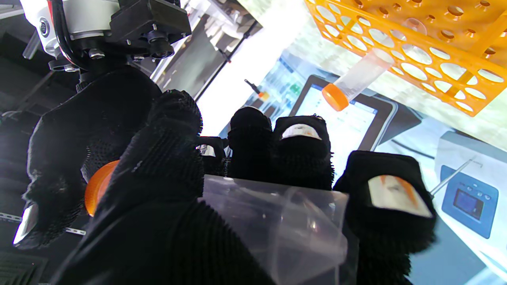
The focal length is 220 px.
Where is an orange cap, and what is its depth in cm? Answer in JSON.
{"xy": [335, 97], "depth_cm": 24.7}
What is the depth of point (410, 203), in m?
0.063
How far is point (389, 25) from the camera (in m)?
0.191
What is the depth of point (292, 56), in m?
1.014
